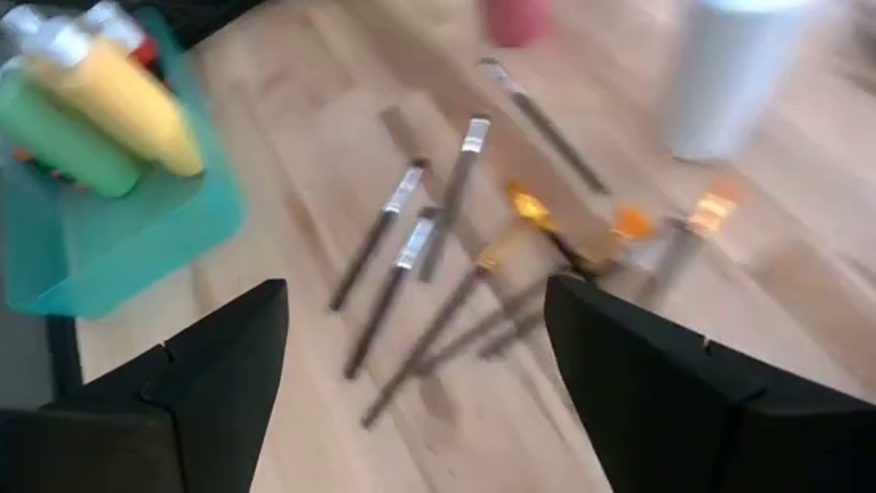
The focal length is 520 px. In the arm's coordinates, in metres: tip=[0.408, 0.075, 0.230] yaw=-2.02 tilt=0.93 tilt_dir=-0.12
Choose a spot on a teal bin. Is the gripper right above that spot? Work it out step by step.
Teal bin: pixel (174, 225)
Going straight down, the gripper lands at: (552, 417)
Offset right in the picture ≈ -0.248 m
Offset up in the picture ≈ 0.138 m
Picture right, in the arm's axes = (cos(yaw), sin(yaw)) = (cos(-2.02), sin(-2.02)) = (-0.434, -0.901)
Picture up, in the arm's axes = (-sin(yaw), cos(yaw)) = (0.901, -0.434)
Move = offset right × picture right + offset up × picture up = -0.248 × (-0.434, -0.901) + 0.138 × (0.901, -0.434) = (0.232, 0.164) m
New position = tip + move = (0.408, 0.075) + (0.232, 0.164) = (0.640, 0.239) m
Distance to move = √(0.232² + 0.164²) = 0.284 m
Lined up (within 0.02 m)? 0.284 ≥ 0.02, so no
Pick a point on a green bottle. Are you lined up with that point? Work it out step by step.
Green bottle: pixel (8, 104)
Going straight down, the gripper lands at: (552, 417)
Offset right in the picture ≈ -0.341 m
Offset up in the picture ≈ 0.213 m
Picture right, in the arm's axes = (cos(yaw), sin(yaw)) = (cos(-2.02), sin(-2.02)) = (-0.434, -0.901)
Picture up, in the arm's axes = (-sin(yaw), cos(yaw)) = (0.901, -0.434)
Move = offset right × picture right + offset up × picture up = -0.341 × (-0.434, -0.901) + 0.213 × (0.901, -0.434) = (0.340, 0.215) m
New position = tip + move = (0.408, 0.075) + (0.340, 0.215) = (0.748, 0.290) m
Distance to move = √(0.340² + 0.215²) = 0.402 m
Lined up (within 0.02 m)? 0.402 ≥ 0.02, so no
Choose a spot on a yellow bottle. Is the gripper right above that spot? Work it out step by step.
Yellow bottle: pixel (83, 69)
Going straight down, the gripper lands at: (552, 417)
Offset right in the picture ≈ -0.267 m
Offset up in the picture ≈ 0.221 m
Picture right, in the arm's axes = (cos(yaw), sin(yaw)) = (cos(-2.02), sin(-2.02)) = (-0.434, -0.901)
Picture up, in the arm's axes = (-sin(yaw), cos(yaw)) = (0.901, -0.434)
Move = offset right × picture right + offset up × picture up = -0.267 × (-0.434, -0.901) + 0.221 × (0.901, -0.434) = (0.315, 0.145) m
New position = tip + move = (0.408, 0.075) + (0.315, 0.145) = (0.723, 0.220) m
Distance to move = √(0.315² + 0.145²) = 0.347 m
Lined up (within 0.02 m)? 0.347 ≥ 0.02, so no
